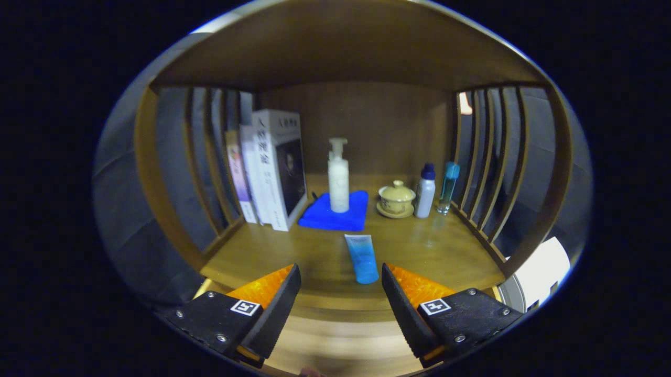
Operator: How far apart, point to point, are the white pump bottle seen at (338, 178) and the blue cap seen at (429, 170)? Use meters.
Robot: I get 0.191 meters.
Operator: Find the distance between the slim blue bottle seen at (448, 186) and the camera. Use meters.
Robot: It's 0.346 meters away.
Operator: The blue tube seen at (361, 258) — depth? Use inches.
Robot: About 9.6 inches from the camera.
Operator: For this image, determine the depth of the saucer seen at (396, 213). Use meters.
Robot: Depth: 0.360 meters.
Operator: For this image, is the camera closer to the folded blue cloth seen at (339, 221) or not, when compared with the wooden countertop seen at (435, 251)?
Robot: nope
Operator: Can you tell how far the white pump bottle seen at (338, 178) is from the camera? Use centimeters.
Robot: About 34.8 centimeters from the camera.
